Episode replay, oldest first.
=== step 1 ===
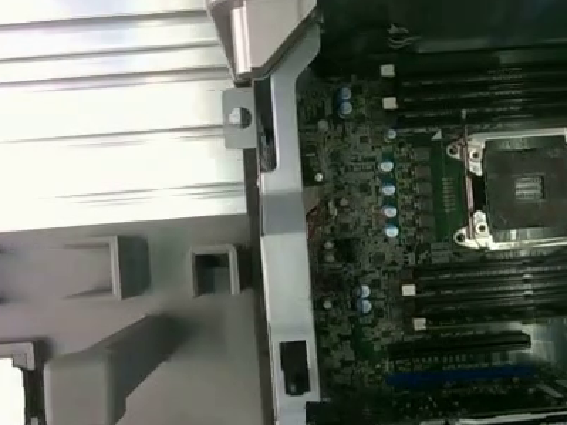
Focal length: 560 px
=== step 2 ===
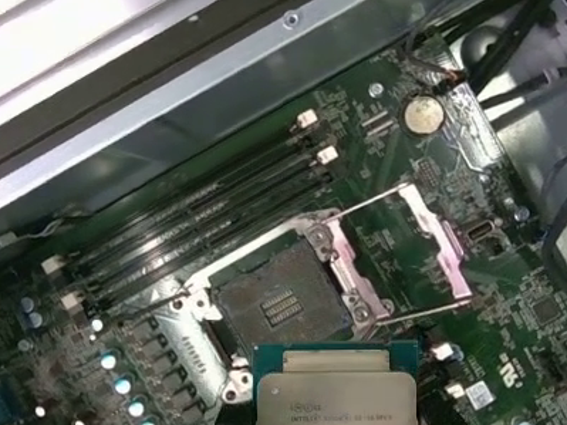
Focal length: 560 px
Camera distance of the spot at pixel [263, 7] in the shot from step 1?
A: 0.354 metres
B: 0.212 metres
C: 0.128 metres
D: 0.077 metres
B
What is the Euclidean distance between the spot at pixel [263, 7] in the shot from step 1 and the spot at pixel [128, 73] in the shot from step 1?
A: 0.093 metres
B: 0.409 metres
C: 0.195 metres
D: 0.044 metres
C
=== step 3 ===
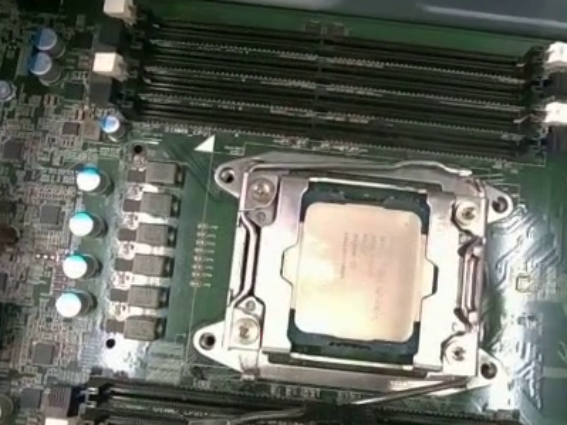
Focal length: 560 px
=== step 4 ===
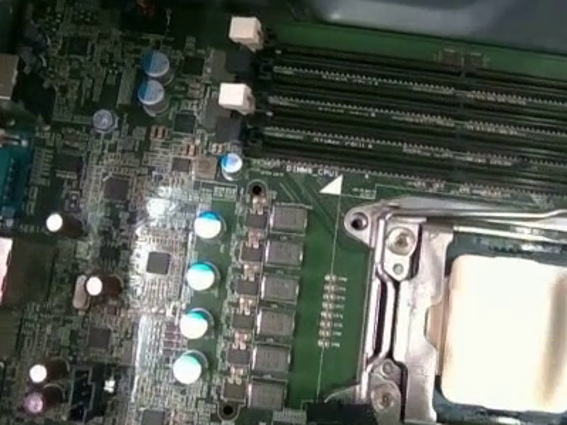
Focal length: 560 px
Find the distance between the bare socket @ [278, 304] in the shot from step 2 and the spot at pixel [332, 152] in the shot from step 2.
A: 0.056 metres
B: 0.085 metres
B
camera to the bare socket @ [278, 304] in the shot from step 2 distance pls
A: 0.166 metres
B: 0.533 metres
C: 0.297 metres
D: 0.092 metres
C
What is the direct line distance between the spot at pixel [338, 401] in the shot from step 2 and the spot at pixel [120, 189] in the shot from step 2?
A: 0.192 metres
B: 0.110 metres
A
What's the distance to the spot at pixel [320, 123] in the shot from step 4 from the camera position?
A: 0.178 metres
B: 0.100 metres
A
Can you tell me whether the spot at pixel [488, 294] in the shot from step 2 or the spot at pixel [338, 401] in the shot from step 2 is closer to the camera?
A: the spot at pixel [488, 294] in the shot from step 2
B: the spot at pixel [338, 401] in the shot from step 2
B
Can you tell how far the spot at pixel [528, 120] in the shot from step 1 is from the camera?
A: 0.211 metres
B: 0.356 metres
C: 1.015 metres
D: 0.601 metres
B
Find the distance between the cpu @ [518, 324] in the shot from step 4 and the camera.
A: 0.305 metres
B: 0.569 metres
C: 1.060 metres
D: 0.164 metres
D
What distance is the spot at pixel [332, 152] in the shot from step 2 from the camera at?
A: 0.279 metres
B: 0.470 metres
A
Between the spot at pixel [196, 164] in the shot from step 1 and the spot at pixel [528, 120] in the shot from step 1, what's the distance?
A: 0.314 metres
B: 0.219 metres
B
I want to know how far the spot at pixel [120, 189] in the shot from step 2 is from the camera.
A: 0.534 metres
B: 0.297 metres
B
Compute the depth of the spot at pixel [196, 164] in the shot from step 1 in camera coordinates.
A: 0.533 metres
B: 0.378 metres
B
